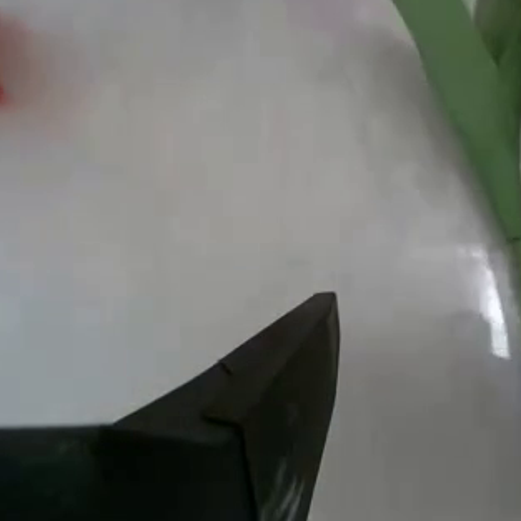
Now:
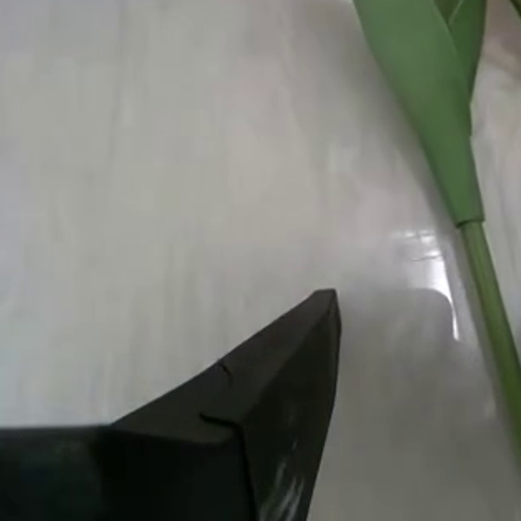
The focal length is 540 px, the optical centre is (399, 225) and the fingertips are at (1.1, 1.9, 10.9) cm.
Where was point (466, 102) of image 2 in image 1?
[516, 133]
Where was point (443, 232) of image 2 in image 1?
[497, 248]
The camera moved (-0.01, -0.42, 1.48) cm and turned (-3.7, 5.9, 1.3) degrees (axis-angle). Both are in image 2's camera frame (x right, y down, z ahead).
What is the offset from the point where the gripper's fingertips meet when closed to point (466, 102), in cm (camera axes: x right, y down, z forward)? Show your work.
In image 1: (516, 133)
Lens distortion: small
Corrected for the turn = (516, 133) rotated by (3.7, -5.9, -1.3) degrees = (458, 96)
Disparity in x = 458 − 466 = -8 px, too small to triangulate
Depth ≈ 11.3 cm
Right of the camera = (x − centre x) × depth / focal length = (466 − 399) × 11.3 / 540 = 1.4 cm
Down from the camera = (y − centre y) × depth / focal length = (102 − 225) × 11.3 / 540 = -2.6 cm
From the fingertips = (right, down, depth) − fingertips = (1.4, -2.6, 11.3) − (1.1, 1.9, 10.9) = (0.3, -4.5, 0.4) cm
Between the fingers? no
